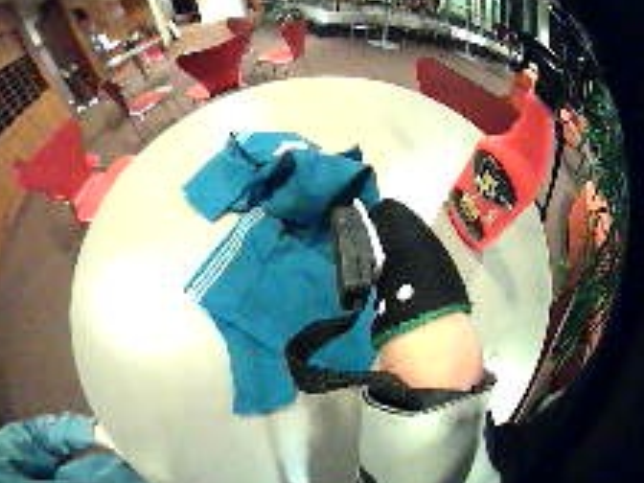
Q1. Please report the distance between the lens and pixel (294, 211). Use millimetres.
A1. 325 mm

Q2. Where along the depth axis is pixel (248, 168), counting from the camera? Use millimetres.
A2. 376 mm

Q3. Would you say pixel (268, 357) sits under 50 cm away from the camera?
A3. yes

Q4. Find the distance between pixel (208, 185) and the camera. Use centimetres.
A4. 36.2 cm

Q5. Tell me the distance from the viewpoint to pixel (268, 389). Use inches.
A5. 9.4 in

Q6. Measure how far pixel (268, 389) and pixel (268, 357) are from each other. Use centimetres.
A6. 3.9 cm

